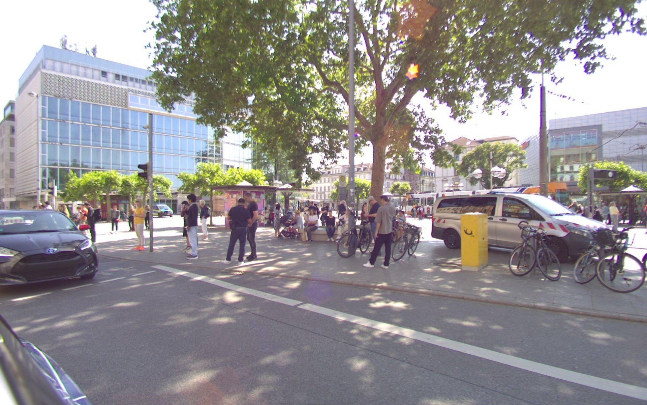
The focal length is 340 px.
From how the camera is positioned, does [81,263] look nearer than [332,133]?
Yes

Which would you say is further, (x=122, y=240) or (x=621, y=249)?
(x=122, y=240)

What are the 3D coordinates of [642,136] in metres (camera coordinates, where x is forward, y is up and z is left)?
(47.33, 8.81, -45.59)

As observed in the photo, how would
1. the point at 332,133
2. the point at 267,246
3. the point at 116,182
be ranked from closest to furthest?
1. the point at 267,246
2. the point at 332,133
3. the point at 116,182

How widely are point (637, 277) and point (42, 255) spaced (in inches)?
440

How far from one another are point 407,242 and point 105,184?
37.7 m

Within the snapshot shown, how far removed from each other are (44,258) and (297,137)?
30.8ft

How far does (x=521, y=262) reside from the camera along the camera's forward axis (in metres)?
8.94

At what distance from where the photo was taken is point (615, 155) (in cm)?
4894

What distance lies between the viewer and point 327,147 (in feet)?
56.4

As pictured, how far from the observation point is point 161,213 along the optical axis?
1929 inches

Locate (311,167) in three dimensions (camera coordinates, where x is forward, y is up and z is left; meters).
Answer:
(14.41, 1.42, 0.32)

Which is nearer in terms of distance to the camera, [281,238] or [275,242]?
[275,242]

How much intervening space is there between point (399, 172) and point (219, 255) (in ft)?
36.8

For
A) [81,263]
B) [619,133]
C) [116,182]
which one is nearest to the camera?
[81,263]

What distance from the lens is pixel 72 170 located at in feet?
207

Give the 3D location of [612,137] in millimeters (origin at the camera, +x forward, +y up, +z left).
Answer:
(49232, 9143, -42995)

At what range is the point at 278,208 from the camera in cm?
1598

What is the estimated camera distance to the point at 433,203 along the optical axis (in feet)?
149

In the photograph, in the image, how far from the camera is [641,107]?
47.4 meters

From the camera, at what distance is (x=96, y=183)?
35.9 m

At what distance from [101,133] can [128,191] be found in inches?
1340

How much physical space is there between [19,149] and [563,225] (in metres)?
96.4
